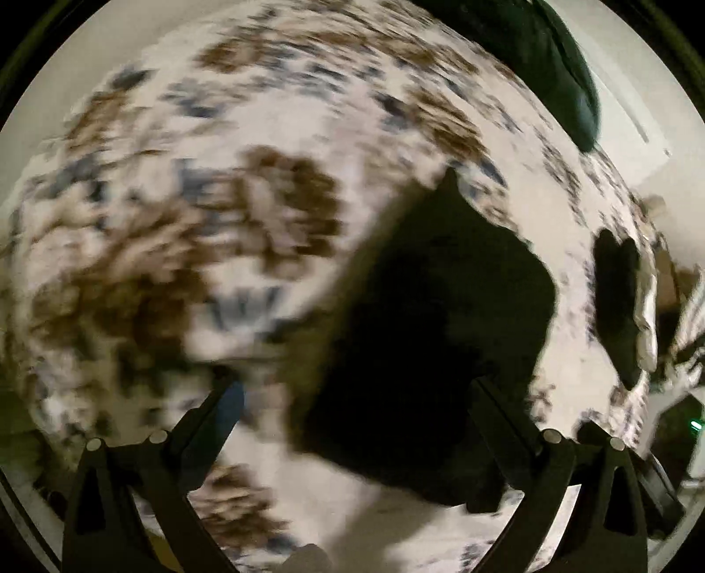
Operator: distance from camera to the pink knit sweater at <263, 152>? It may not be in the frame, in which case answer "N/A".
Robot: N/A
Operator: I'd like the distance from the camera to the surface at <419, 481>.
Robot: Approx. 20.9 centimeters.
